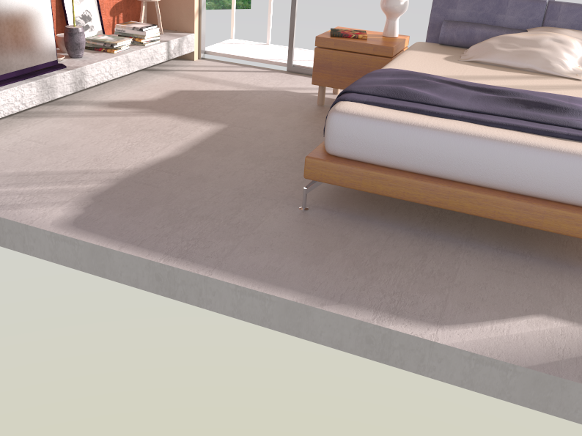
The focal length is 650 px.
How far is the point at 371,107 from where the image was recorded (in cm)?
339

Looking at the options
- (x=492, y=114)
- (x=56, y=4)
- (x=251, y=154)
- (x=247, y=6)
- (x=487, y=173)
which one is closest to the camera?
(x=487, y=173)

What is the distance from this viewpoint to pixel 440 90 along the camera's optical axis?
12.0ft

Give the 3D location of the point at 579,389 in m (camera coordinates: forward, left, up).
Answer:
(2.40, -1.05, -0.62)

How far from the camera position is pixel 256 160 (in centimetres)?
414

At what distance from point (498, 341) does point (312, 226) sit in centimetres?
114

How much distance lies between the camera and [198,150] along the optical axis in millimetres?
4235

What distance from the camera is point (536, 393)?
2474mm

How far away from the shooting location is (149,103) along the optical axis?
5.09 meters

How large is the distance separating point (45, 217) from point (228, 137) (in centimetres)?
159

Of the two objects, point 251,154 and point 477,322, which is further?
point 251,154

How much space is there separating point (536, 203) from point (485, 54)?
1.80m

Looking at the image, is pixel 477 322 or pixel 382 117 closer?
pixel 477 322

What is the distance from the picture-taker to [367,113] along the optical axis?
3291mm

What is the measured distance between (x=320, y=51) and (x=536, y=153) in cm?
250

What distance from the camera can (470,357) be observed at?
252 cm

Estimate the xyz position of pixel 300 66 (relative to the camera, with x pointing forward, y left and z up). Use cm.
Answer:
(628, -10, 147)

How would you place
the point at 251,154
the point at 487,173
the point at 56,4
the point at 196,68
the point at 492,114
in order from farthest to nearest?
1. the point at 196,68
2. the point at 56,4
3. the point at 251,154
4. the point at 492,114
5. the point at 487,173

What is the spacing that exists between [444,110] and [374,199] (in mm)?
655

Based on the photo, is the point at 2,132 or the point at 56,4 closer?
the point at 2,132

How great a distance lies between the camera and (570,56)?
4.41 m

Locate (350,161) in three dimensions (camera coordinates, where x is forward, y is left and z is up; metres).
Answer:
(3.38, -0.31, 0.29)

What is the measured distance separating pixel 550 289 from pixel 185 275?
5.39 feet
